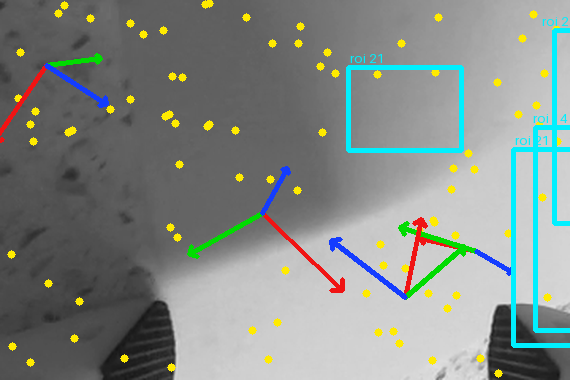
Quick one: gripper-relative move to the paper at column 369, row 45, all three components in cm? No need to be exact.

right by 1 cm / up by 4 cm / forward by 2 cm

